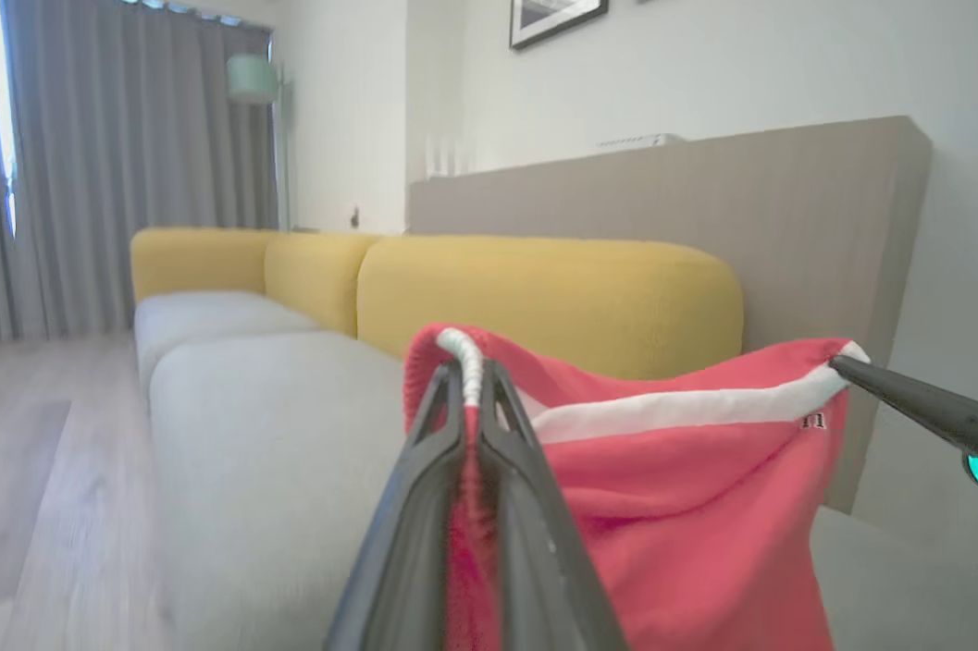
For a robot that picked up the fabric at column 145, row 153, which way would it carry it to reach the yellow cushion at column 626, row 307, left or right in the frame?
Right
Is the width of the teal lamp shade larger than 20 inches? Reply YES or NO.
NO
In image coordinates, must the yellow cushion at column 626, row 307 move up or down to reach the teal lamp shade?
Up
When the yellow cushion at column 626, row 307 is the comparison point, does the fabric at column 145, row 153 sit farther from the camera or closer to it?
Farther
